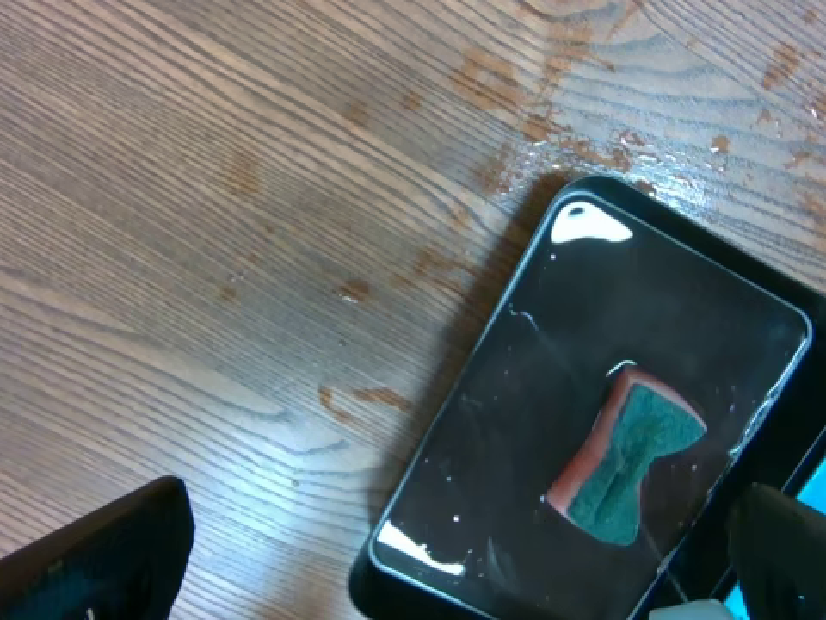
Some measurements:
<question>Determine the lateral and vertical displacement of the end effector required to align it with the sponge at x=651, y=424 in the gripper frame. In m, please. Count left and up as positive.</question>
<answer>-0.111, -0.132</answer>
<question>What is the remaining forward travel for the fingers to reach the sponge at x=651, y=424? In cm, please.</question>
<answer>19.5</answer>
